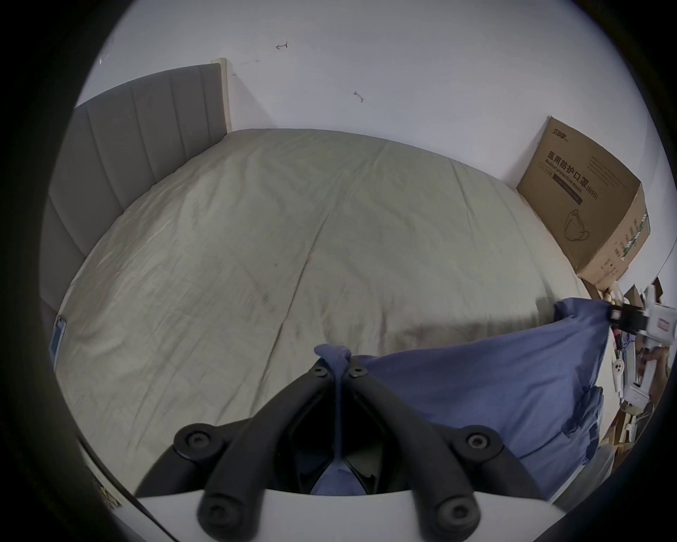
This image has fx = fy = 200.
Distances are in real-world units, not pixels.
Estimate the distance that separates point column 346, row 182 and point column 214, row 415.
=> 17.8 in
Based on this photo, what's the distance between point column 418, row 186 and point column 429, row 164?
=> 9.2 in
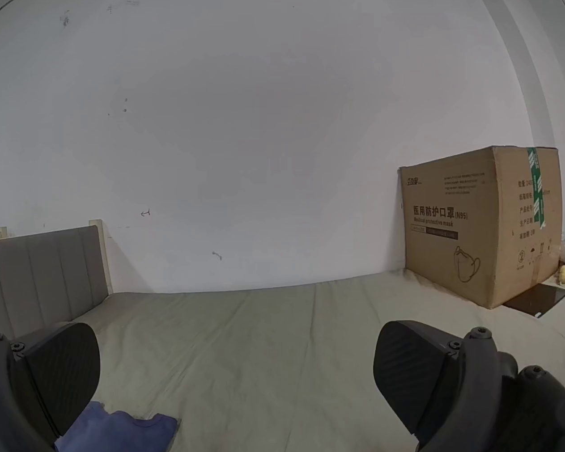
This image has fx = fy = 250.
Estimate the distance that separates point column 274, row 313 and point column 81, row 120.
=> 54.1 in
Based on this photo, what's the distance between point column 402, row 272 and point column 458, row 223?
=> 16.0 in
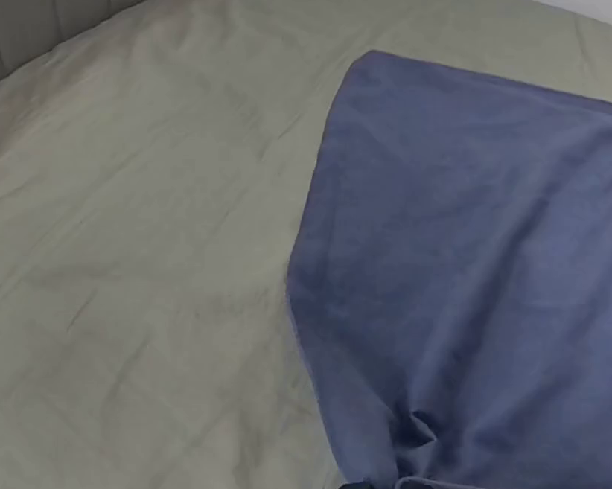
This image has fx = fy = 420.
Estimate the distance that separates point column 580, row 487 and point column 70, row 439.
=> 9.4 in
Based on this photo, what's the distance between point column 447, row 318 and point column 62, row 382?
=> 8.0 in
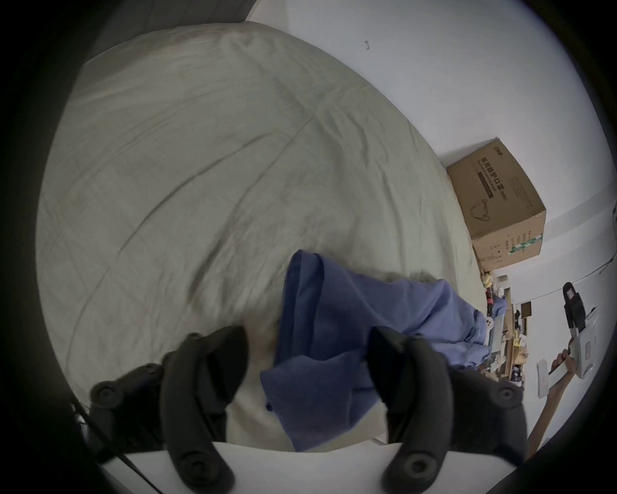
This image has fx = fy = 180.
Estimate the distance that separates point column 360, row 194 and point column 289, row 355.
=> 7.0 in
Based on this photo, what's the distance between point column 226, row 352 and point column 250, row 351?
=> 0.9 in
